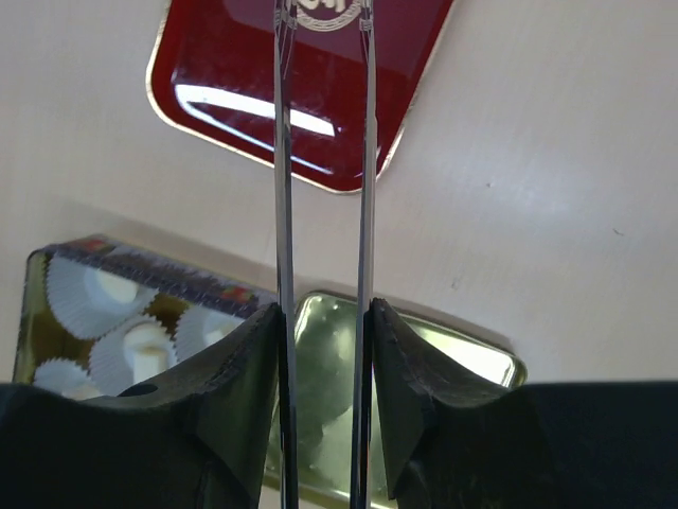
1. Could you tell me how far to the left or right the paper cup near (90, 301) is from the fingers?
left by 6.8 inches
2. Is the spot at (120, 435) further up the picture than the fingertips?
no
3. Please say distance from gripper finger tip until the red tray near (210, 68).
8.5 inches
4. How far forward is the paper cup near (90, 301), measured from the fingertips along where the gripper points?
3.4 inches
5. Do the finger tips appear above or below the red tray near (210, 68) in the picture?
below
